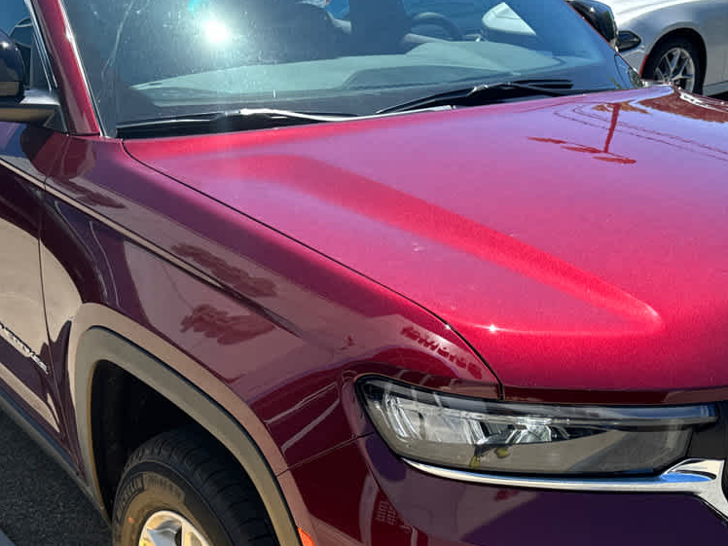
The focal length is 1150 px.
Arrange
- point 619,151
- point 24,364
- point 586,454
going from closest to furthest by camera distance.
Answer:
point 586,454 → point 619,151 → point 24,364

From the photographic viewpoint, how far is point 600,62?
3.34 meters

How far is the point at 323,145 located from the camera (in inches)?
99.0

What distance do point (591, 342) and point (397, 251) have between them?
0.40 m

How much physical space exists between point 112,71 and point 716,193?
1373mm

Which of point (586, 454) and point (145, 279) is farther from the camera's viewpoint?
point (145, 279)

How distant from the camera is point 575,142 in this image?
258 centimetres

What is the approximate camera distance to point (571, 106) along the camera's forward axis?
2.94m

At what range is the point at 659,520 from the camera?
1.69 meters

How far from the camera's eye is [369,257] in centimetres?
193

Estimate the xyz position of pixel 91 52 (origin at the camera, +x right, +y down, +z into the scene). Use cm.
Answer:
(-62, -50, 270)

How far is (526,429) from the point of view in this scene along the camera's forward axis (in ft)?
5.57

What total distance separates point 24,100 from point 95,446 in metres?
0.80

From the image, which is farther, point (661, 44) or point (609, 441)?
point (661, 44)

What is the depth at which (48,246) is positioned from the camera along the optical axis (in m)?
2.66

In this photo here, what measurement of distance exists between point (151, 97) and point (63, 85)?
194mm

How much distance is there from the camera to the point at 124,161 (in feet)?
8.07

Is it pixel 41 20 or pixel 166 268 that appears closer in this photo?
pixel 166 268

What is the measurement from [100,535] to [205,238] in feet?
5.87

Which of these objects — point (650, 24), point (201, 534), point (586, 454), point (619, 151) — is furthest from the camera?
point (650, 24)

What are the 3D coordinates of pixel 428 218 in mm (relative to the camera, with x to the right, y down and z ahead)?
(118, -97, 2092)

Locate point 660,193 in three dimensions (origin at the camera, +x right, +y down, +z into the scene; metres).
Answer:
(0.58, -0.15, 2.22)

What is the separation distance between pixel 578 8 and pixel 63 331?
220cm
